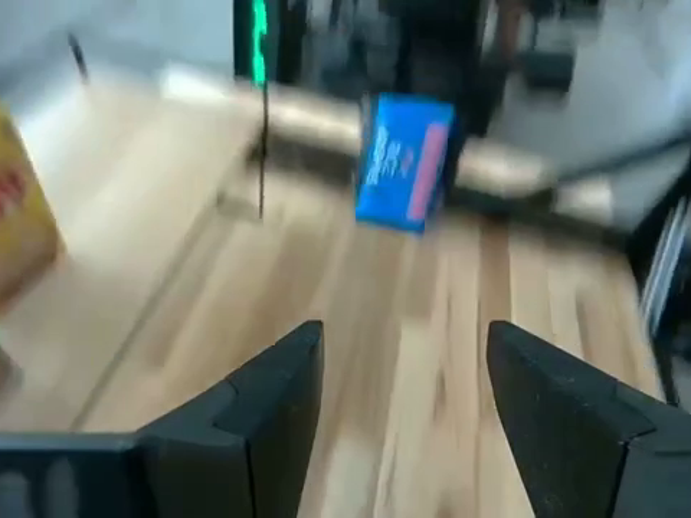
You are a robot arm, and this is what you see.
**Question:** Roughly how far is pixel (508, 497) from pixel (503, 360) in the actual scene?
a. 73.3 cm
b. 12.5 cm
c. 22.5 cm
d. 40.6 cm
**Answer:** d.

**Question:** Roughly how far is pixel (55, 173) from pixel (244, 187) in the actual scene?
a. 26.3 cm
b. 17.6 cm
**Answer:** a.

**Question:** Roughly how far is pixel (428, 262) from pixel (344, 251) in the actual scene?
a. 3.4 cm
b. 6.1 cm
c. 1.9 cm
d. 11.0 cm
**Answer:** d.

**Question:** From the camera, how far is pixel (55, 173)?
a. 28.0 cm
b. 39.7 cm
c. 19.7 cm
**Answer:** b.

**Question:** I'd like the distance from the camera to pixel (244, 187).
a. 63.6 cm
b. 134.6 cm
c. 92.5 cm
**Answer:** a.

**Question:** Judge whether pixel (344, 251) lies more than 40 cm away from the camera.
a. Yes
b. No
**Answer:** a.

